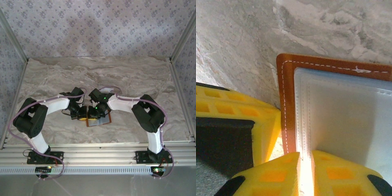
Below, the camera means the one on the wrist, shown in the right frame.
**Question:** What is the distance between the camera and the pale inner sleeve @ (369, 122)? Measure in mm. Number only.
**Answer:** 69

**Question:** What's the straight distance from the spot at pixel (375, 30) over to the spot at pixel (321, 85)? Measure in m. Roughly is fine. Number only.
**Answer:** 0.03

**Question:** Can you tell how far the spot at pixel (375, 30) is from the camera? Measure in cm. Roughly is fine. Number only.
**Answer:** 6

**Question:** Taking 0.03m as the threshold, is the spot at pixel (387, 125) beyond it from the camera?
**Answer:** Yes.

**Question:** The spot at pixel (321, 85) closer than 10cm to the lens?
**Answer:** Yes.

